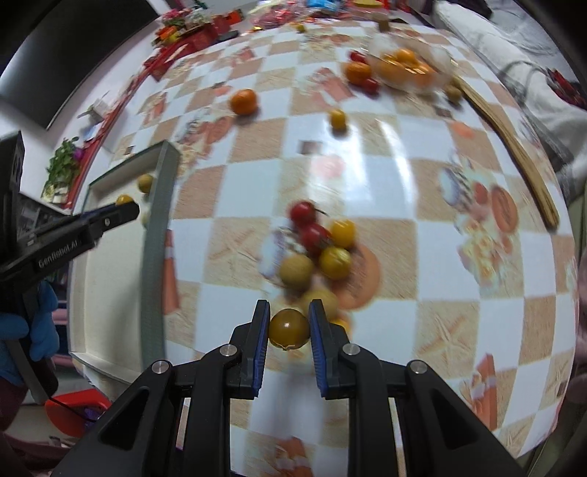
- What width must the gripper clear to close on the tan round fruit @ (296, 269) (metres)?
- 0.025 m
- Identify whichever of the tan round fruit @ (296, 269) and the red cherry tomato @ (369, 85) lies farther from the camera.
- The red cherry tomato
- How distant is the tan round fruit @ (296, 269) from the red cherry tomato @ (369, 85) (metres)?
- 0.235 m
